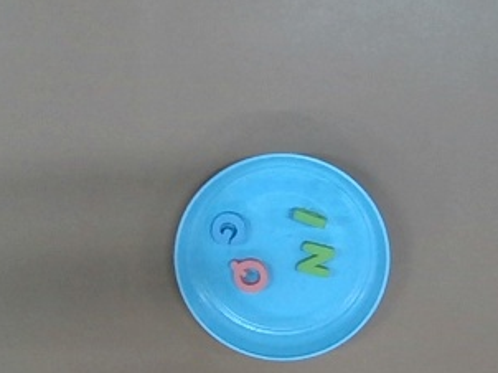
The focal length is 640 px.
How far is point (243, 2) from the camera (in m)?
0.57
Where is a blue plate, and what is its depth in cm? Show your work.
Pixel: (281, 251)
Edges: (175, 256), (389, 256)
Apparent size = 389 - 175 = 214 px
Real size: about 19.7 cm
Depth = focal length * real size / apparent size = 640 * 19.7 / 214 = 58.9 cm
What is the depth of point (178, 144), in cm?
59.5
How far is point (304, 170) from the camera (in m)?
0.59
